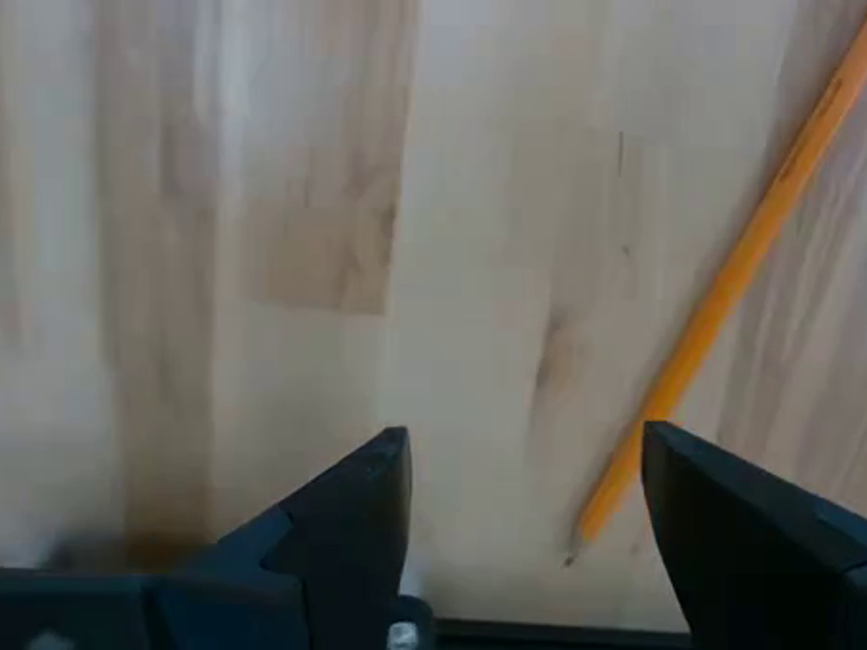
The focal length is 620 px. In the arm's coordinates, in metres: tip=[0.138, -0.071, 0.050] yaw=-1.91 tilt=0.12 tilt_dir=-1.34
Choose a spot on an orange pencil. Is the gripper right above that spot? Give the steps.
Orange pencil: at (793, 168)
Where the gripper would land: (481, 346)
Gap right in the picture ≈ 0.084 m
Gap up in the picture ≈ 0.048 m
Picture right, in the arm's axes = (cos(yaw), sin(yaw)) = (cos(-1.91), sin(-1.91)) = (-0.333, -0.943)
Picture up, in the arm's axes = (-sin(yaw), cos(yaw)) = (0.943, -0.333)
Move = gap right × picture right + gap up × picture up = 0.084 × (-0.333, -0.943) + 0.048 × (0.943, -0.333) = (0.017, -0.095) m
Goal = tip + move = (0.138, -0.071) + (0.017, -0.095) = (0.155, -0.166) m
Distance to move = √(0.017² + (-0.095)²) = 0.097 m
Lined up (within 0.02 m)? 0.097 ≥ 0.02, so no
